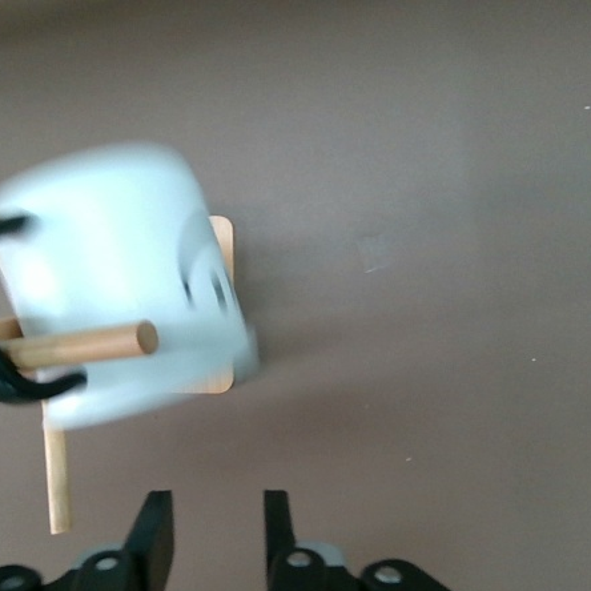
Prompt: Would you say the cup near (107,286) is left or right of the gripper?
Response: left

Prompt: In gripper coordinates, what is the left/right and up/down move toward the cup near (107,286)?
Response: 1.5 inches to the left; 2.9 inches up

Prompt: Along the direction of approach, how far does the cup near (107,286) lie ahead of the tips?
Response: about 0.6 inches

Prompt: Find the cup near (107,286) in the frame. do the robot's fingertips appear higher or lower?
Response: lower

